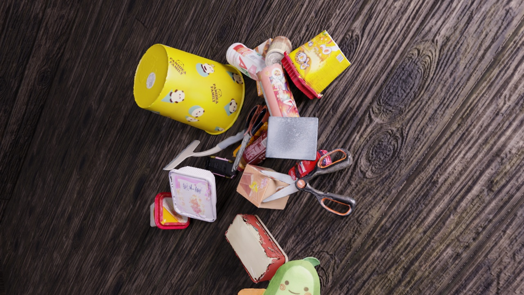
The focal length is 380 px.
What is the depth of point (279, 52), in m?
0.945
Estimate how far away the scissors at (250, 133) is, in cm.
100.4
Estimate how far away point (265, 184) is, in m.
0.902
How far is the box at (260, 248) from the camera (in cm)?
94.7
